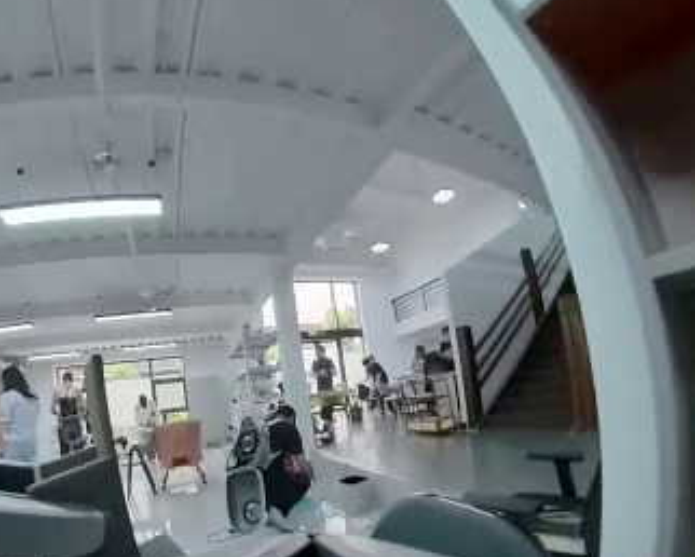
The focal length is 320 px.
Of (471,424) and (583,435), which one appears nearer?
(583,435)

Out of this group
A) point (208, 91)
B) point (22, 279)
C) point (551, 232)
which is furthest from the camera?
point (551, 232)

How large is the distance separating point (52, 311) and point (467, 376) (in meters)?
5.592

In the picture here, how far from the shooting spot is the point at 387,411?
4.807 metres

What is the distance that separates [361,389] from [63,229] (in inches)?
172.50

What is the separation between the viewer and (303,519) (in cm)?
196.3

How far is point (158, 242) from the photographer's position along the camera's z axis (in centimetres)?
315.6

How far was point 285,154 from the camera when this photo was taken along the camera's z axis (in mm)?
2562

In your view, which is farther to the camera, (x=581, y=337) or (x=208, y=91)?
(x=581, y=337)

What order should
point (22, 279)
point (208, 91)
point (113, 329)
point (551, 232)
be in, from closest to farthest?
point (208, 91), point (22, 279), point (113, 329), point (551, 232)

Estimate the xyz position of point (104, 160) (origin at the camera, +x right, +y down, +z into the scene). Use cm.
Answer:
(-139.6, -78.8, 169.4)

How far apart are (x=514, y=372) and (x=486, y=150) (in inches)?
108.27

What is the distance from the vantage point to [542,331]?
14.064ft

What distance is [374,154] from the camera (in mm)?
2392

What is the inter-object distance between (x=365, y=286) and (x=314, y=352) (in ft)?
4.841

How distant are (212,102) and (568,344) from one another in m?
3.225

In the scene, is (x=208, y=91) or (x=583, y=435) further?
(x=583, y=435)

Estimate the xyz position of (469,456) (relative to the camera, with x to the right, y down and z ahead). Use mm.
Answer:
(1038, 1389, 2317)

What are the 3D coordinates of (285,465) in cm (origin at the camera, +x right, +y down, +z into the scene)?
(-41.9, 127.5, 196.3)

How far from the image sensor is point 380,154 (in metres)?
2.364

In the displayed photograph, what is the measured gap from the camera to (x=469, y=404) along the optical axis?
3479 mm

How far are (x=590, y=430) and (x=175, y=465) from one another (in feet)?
14.778

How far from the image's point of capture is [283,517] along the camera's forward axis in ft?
6.113
